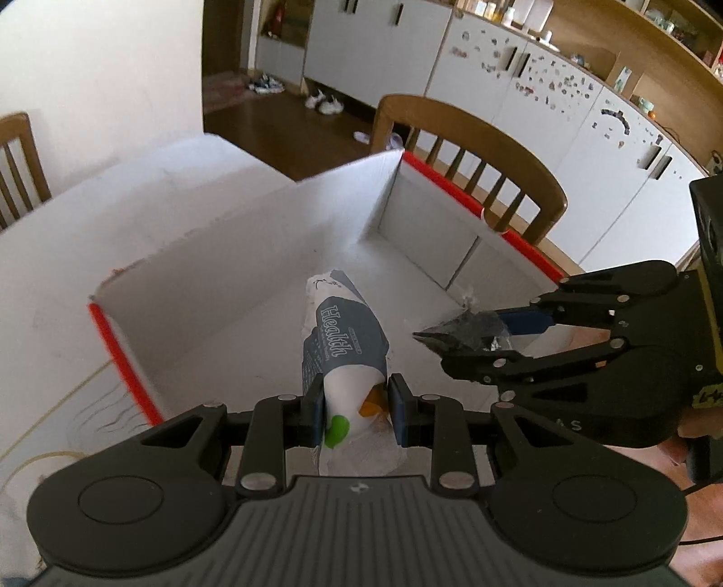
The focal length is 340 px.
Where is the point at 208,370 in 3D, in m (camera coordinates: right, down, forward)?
(-0.116, 0.056, 0.240)

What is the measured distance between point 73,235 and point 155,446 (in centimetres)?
36.4

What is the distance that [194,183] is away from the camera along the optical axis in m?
0.36

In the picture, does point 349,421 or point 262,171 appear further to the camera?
point 262,171

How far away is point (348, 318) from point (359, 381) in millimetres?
34

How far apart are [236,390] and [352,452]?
5.76 inches

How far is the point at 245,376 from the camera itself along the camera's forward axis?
243 millimetres

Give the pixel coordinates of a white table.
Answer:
[68,252]

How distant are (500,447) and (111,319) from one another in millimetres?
208

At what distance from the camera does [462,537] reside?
44mm

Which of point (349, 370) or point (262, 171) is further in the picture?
point (262, 171)

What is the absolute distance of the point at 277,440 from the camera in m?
0.08

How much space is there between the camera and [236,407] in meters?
0.23

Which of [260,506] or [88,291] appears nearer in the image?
[260,506]

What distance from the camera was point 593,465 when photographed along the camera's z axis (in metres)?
0.05

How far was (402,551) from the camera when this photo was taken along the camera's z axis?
0.138 ft

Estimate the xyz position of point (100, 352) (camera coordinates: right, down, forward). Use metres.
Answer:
(-0.219, 0.046, 0.222)

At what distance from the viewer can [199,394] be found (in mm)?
228
